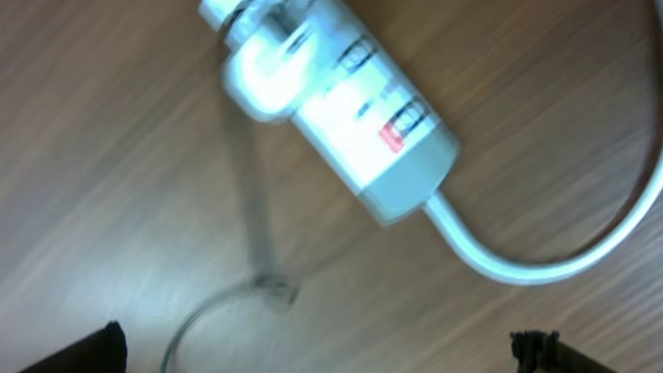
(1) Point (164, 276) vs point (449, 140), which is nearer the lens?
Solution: Point (449, 140).
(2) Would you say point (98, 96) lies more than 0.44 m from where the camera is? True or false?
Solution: False.
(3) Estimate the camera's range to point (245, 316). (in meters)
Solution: 0.328 m.
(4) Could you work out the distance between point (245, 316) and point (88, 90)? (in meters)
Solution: 0.230 m.
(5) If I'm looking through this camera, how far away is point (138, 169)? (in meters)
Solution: 0.336 m.
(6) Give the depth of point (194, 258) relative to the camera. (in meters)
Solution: 0.332 m.
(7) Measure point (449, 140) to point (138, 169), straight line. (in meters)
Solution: 0.248 m.
